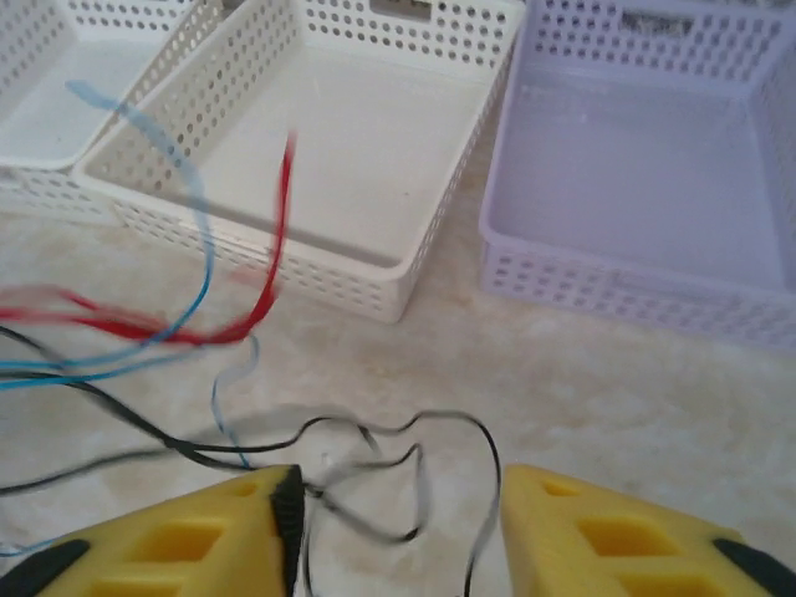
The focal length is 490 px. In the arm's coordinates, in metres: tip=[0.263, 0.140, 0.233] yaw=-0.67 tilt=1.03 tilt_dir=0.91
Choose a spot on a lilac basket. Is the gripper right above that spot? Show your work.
Lilac basket: at (639, 204)
Where the gripper would land: (410, 577)
Error right in the image ≈ 0.207 m
Error up in the image ≈ 0.283 m
Image right, in the arm's axes = (cos(yaw), sin(yaw)) = (cos(-0.67), sin(-0.67)) = (0.784, -0.621)
Image up, in the arm's axes = (-sin(yaw), cos(yaw)) = (0.621, 0.784)
Move = error right × image right + error up × image up = 0.207 × (0.784, -0.621) + 0.283 × (0.621, 0.784) = (0.338, 0.093) m
New position = tip + move = (0.263, 0.140) + (0.338, 0.093) = (0.601, 0.233) m
Length of the move = √(0.338² + 0.093²) = 0.351 m
Lined up (within 0.02 m)? 0.351 ≥ 0.02, so no
